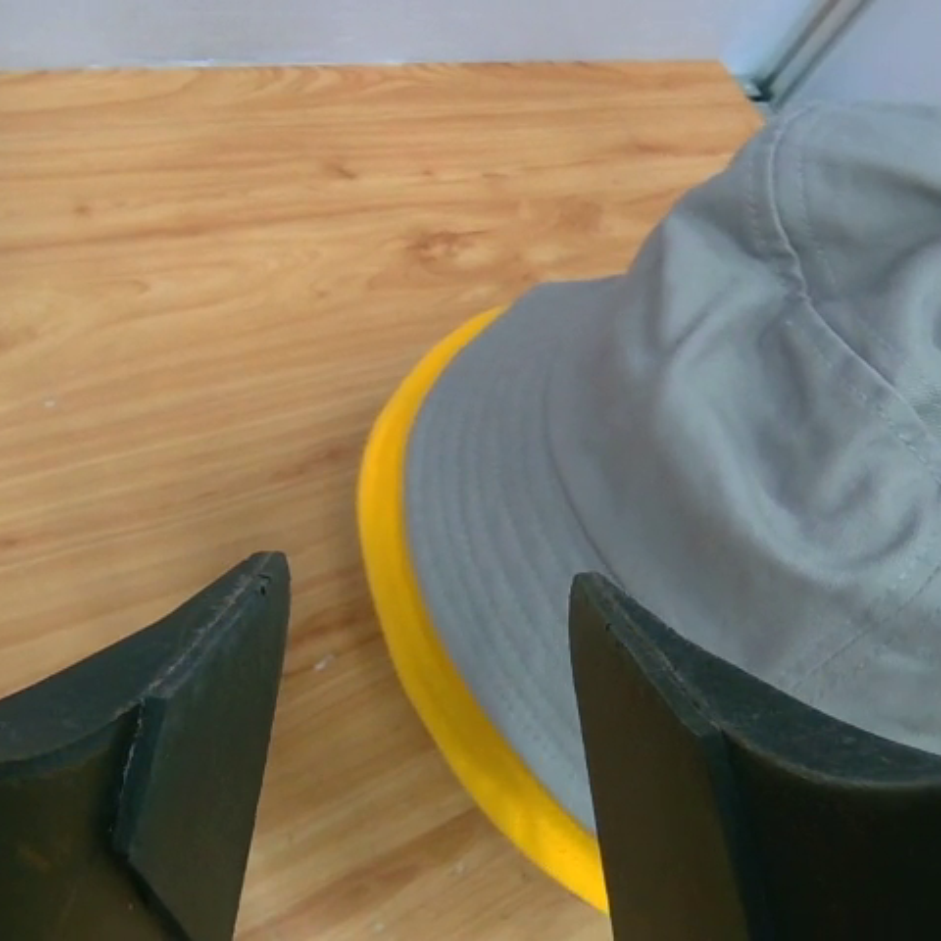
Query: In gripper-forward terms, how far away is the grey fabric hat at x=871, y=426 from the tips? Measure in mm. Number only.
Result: 40
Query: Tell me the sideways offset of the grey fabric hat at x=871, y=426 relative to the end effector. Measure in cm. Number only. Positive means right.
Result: +9.1
